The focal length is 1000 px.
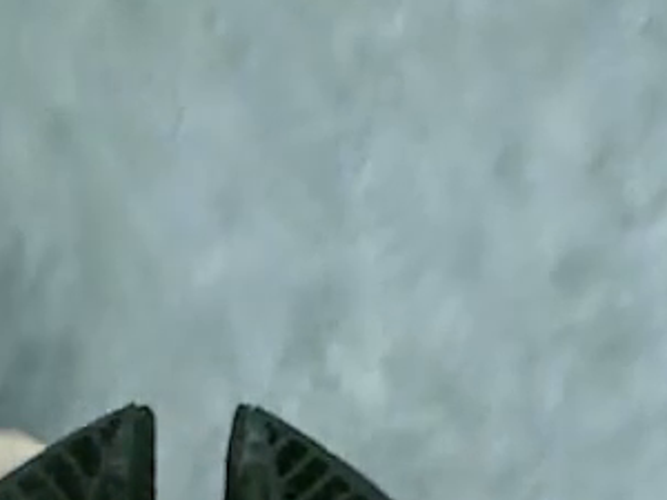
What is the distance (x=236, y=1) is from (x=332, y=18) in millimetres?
17

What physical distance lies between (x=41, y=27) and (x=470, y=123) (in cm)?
7.7

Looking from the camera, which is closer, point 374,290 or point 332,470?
point 332,470

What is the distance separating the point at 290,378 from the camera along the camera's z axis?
0.177m

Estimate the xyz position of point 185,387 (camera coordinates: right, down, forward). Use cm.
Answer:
(-2.6, 2.5, 17.8)

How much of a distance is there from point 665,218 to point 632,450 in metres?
0.039

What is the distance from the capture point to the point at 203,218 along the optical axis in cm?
17.6

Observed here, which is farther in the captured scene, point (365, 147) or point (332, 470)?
point (365, 147)

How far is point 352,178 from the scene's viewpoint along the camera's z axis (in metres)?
0.174

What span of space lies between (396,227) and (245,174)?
0.091 feet

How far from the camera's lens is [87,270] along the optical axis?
0.582 feet

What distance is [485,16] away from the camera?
171mm

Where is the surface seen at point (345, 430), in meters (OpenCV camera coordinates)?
(0.002, 0.032, 0.178)

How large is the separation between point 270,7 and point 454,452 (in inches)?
3.27

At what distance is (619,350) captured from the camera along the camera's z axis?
0.572ft

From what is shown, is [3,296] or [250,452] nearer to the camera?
[250,452]

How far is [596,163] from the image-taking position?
0.564 feet

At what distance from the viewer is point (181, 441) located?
0.179 meters

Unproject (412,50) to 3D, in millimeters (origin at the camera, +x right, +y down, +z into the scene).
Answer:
(13, -34, 172)

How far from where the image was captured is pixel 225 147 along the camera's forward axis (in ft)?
0.572

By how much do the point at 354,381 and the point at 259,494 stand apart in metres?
0.063
